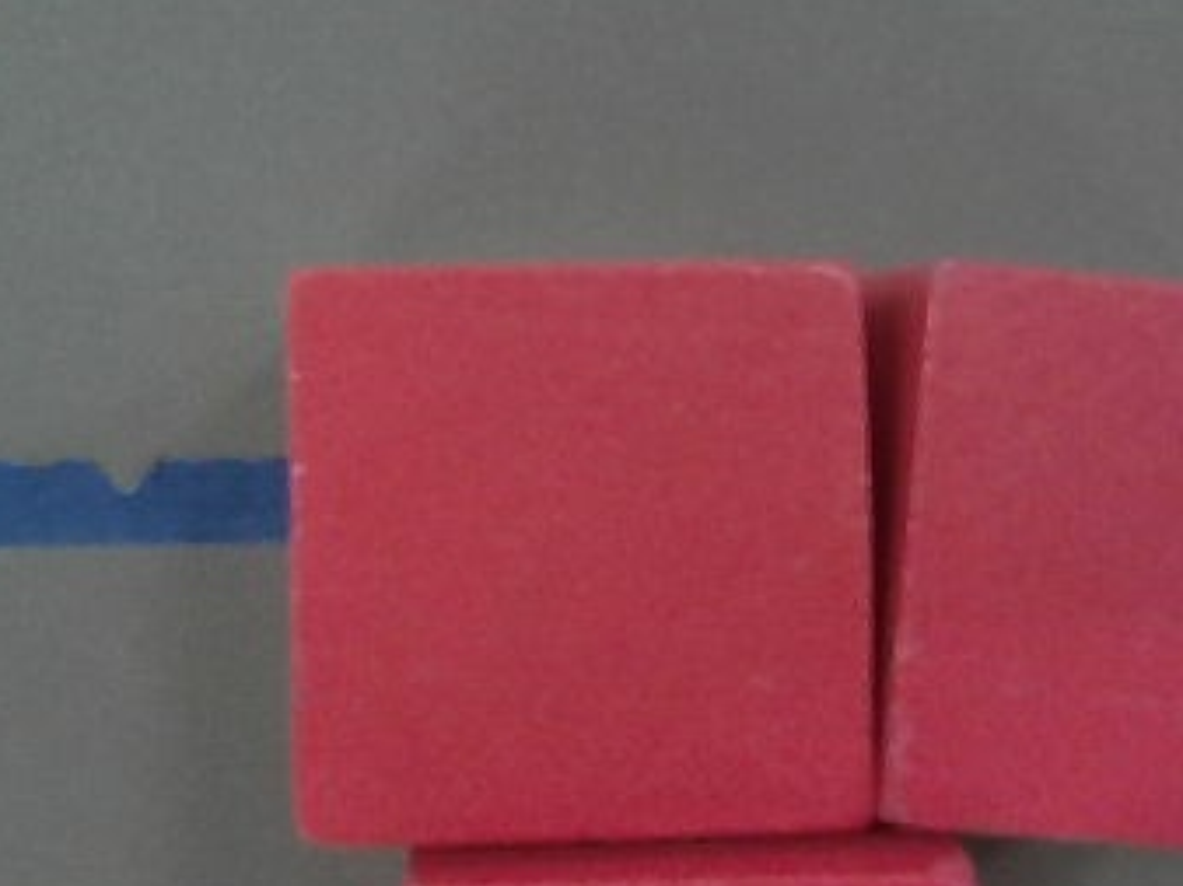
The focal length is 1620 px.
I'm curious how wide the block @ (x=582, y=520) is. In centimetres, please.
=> 5.1 cm.
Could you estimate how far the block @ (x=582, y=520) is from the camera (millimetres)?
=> 142 mm.
